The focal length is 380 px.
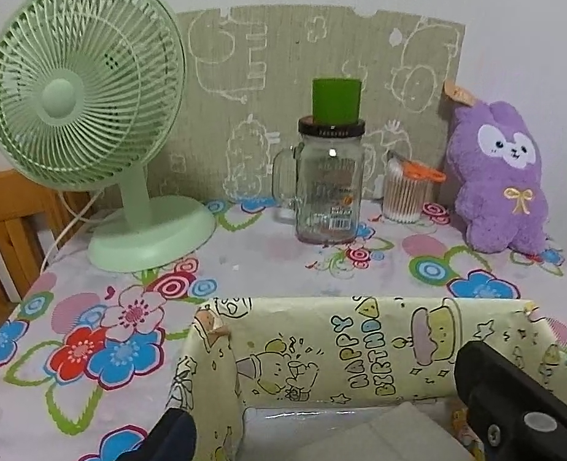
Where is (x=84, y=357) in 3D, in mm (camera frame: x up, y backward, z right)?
(-101, -289, -181)

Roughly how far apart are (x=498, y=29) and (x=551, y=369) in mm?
484

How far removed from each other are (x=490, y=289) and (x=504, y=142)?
0.658 feet

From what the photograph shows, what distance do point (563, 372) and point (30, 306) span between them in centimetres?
48.4

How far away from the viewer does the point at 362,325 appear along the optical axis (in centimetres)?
19.0

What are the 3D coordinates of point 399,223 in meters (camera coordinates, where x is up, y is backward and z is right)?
(0.011, -0.481, 0.151)

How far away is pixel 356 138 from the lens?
387 mm

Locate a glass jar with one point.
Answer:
(327,180)

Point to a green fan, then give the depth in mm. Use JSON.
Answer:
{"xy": [88, 87], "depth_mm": 272}

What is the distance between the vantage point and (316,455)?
179mm

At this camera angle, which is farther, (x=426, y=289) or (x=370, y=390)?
(x=426, y=289)

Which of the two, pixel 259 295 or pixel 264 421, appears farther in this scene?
pixel 259 295

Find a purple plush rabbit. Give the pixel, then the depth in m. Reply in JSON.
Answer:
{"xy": [503, 174], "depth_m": 0.403}

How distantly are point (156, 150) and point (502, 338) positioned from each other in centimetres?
32.7

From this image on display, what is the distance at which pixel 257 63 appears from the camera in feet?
1.562

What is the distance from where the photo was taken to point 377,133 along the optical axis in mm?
514

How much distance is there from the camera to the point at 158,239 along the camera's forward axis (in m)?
0.422

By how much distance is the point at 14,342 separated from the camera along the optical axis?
1.007 feet

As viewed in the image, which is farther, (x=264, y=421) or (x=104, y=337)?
(x=104, y=337)

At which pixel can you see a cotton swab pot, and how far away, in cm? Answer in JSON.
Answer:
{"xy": [401, 192], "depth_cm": 46.5}

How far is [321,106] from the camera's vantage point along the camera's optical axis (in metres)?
0.378
